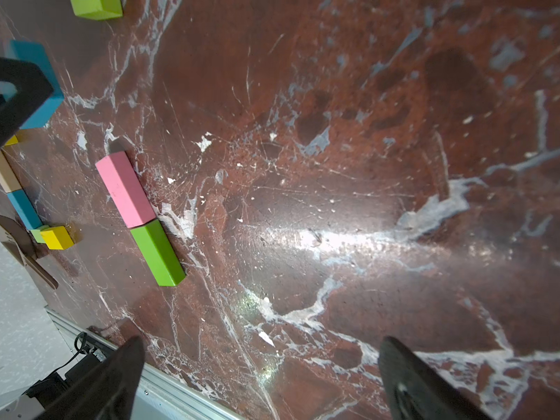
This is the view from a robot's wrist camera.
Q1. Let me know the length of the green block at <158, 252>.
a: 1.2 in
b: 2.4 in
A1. b: 2.4 in

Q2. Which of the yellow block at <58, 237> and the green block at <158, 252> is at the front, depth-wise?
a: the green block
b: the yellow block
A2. a: the green block

